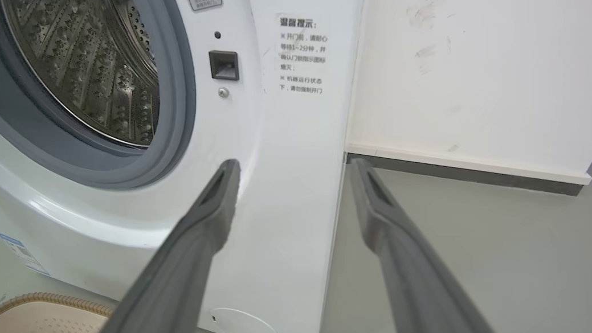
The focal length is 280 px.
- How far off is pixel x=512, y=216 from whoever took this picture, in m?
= 0.760
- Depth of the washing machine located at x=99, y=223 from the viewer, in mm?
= 395
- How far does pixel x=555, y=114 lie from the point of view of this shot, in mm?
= 711
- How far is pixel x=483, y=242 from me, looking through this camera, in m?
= 0.691
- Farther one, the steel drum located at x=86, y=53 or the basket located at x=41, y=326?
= steel drum
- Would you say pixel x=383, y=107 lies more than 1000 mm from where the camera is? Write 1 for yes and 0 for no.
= 0
